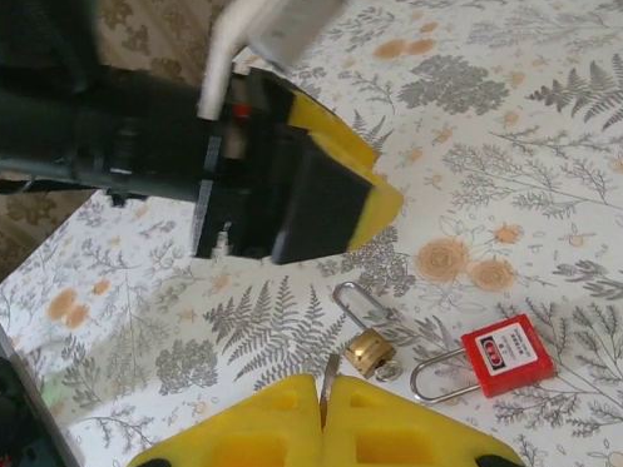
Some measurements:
Query: To push the small brass padlock near x=369, y=352 toward the red padlock near x=508, y=358, which side of the small brass padlock near x=369, y=352 does my hand go on, left or right, from the camera's view? Return JSON.
Result: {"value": "left"}
Query: An arrow in the image starts at the small brass padlock near x=369, y=352 and ends at the red padlock near x=508, y=358. Ignoring vertical movement, which way does it point, right or left? Return JSON.
Result: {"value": "right"}
